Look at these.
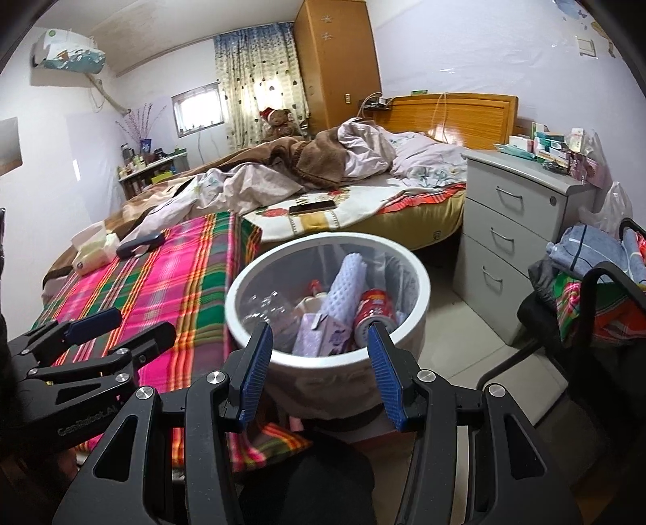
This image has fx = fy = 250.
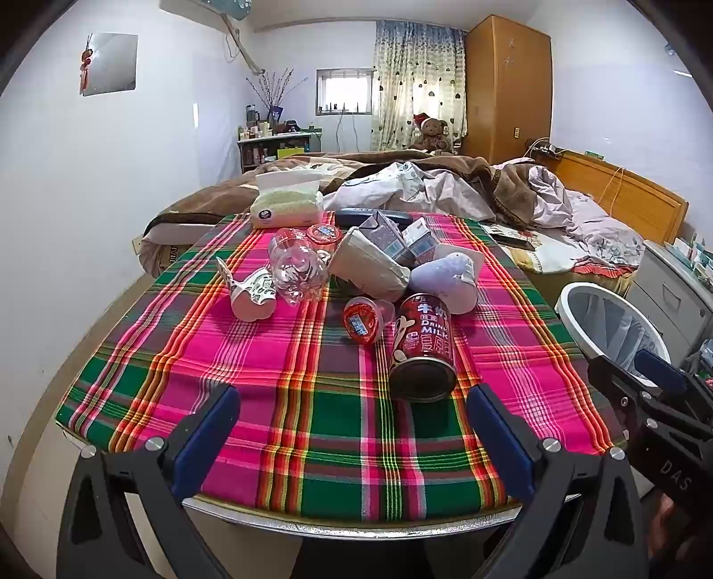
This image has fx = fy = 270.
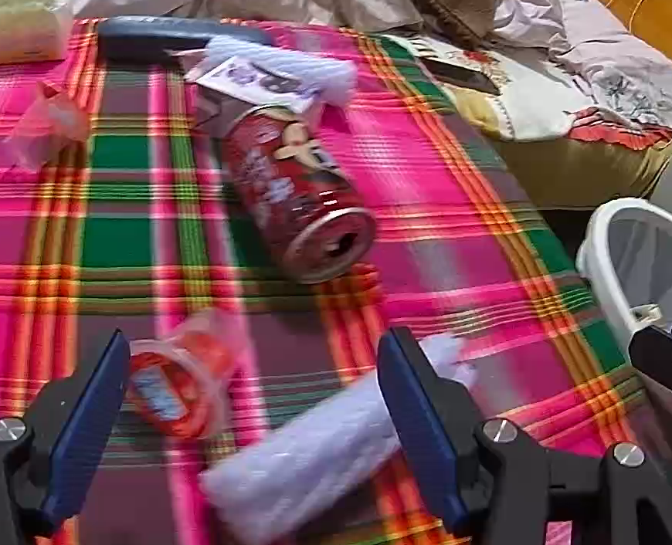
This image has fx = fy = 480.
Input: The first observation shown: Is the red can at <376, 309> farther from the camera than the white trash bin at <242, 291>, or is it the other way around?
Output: Looks like the white trash bin.
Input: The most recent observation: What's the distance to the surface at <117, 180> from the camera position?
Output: Roughly 9.4 inches from the viewpoint.
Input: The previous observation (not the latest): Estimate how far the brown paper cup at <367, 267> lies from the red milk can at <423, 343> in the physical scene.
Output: That's roughly 4.5 inches.
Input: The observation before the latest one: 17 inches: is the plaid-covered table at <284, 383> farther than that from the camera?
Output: No.
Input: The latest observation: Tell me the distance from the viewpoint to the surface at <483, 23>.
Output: It's 35.3 inches away.
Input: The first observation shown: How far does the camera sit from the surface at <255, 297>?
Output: Roughly 12.9 inches.
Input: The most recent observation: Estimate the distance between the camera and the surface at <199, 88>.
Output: Roughly 10.3 inches.
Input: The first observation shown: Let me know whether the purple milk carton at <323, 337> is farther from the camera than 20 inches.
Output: No.
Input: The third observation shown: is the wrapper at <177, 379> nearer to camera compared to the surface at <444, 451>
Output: No.
